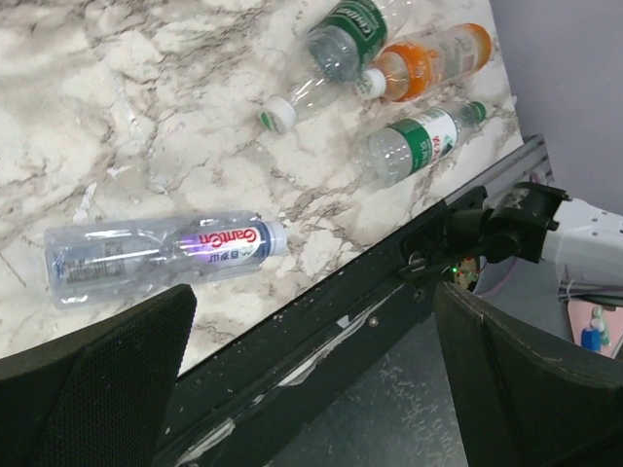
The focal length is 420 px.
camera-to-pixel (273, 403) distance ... 41.6cm.
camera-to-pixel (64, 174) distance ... 32.0cm.
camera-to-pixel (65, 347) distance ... 8.9cm.
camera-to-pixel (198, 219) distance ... 37.7cm.
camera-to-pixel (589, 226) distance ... 42.7cm.
